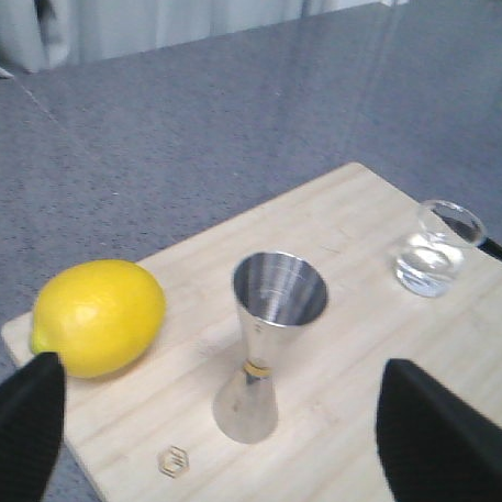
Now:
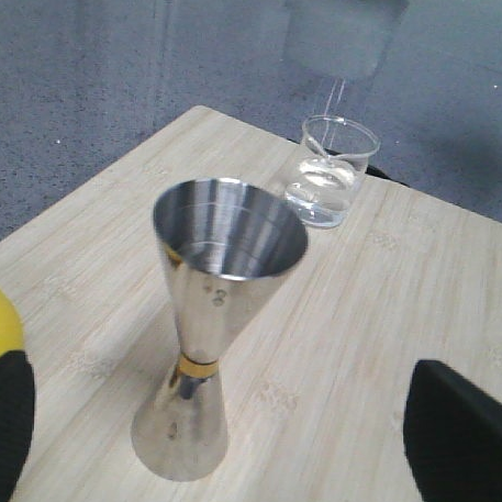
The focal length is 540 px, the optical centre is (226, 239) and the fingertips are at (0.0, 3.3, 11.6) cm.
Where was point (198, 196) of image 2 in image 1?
[267, 262]
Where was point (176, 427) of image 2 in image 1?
[238, 404]
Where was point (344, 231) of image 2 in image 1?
[442, 303]
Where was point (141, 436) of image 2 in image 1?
[218, 402]
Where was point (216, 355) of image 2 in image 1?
[269, 365]
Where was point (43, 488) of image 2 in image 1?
[152, 410]
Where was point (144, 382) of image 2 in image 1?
[232, 369]
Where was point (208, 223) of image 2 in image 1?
[273, 279]
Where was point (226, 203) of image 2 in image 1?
[287, 270]
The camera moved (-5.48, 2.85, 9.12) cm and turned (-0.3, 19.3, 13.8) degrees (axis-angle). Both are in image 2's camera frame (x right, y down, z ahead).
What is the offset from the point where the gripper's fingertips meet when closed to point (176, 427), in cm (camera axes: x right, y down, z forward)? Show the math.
In image 1: (238, 404)
Lens distortion: small
Corrected for the turn = (238, 404) rotated by (0.3, -19.3, -13.8) degrees = (94, 422)
Shift in x = 94 - 176 = -82 px
Pixels from centre = 94 - 226 = -132 px
Depth = (focal length * move right - pixels from centre * move ahead) / shift = (540 * (-5.48) - (-132) * 9.12) / (-82) = (-2959.2 - (-1203.84)) / (-82) = -1755.36 / (-82) = 21.4 cm
Right of the camera = (x - centre x) * depth / focal length = (176 - 226) * 21.4 / 540 = -2.0 cm
Down from the camera = (y - centre y) * depth / focal length = (427 - 239) * 21.4 / 540 = 7.5 cm
Offset = (right, down, depth) - fingertips = (-2.0, 7.5, 21.4) - (0.0, 3.3, 11.6) = (-2.0, 4.2, 9.8) cm
Between the fingers? no
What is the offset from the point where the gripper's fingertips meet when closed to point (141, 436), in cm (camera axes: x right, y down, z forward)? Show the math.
In image 1: (218, 402)
Lens distortion: small
Corrected for the turn = (218, 402) rotated by (0.3, -19.3, -13.8) degrees = (72, 427)
Shift in x = 72 - 141 = -69 px
Pixels from centre = 72 - 226 = -154 px
Depth = (focal length * move right - pixels from centre * move ahead) / shift = (540 * (-5.48) - (-154) * 9.12) / (-69) = (-2959.2 - (-1404.48)) / (-69) = -1554.72 / (-69) = 22.5 cm
Right of the camera = (x - centre x) * depth / focal length = (141 - 226) * 22.5 / 540 = -3.5 cm
Down from the camera = (y - centre y) * depth / focal length = (436 - 239) * 22.5 / 540 = 8.2 cm
Offset = (right, down, depth) - fingertips = (-3.5, 8.2, 22.5) - (0.0, 3.3, 11.6) = (-3.5, 4.9, 10.9) cm
Between the fingers? no
